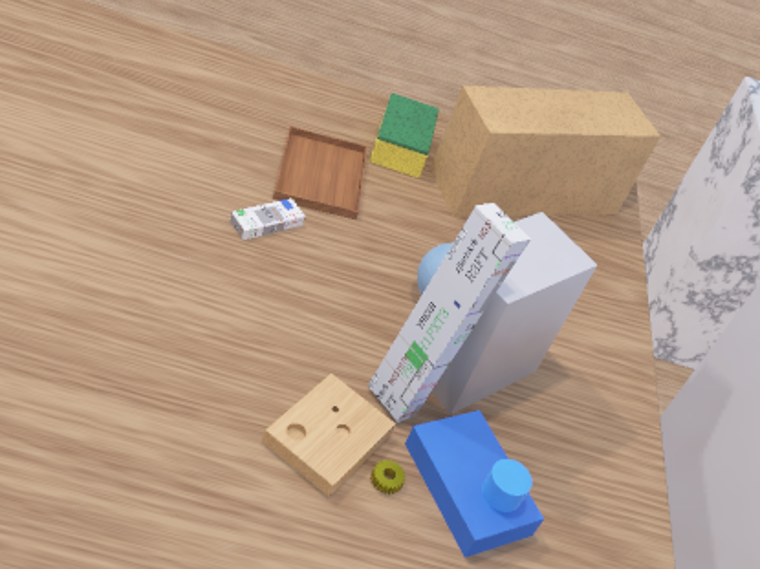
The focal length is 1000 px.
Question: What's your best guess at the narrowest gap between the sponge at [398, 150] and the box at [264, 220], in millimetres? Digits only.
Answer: 126

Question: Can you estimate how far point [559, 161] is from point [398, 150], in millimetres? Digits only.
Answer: 166

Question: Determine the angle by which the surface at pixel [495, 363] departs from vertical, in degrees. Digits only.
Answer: 0

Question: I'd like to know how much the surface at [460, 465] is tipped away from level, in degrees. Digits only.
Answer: 0

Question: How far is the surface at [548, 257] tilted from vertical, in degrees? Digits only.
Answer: 90

